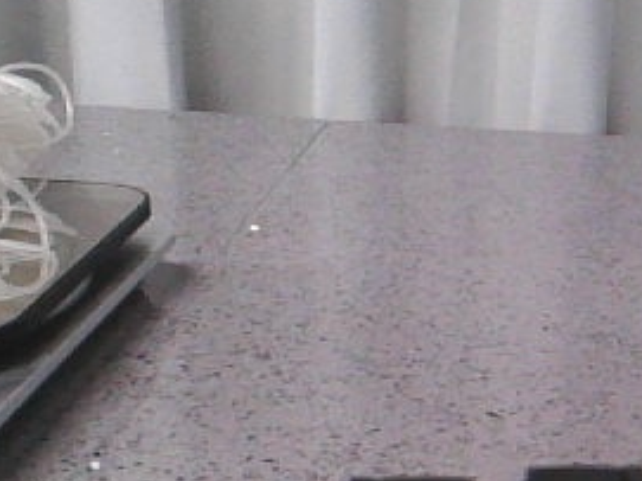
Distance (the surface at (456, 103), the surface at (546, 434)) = 411 millimeters.
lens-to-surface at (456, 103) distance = 747 millimeters.
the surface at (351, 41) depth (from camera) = 735 millimeters.
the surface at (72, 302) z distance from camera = 398 millimeters.
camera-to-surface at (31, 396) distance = 389 millimeters.
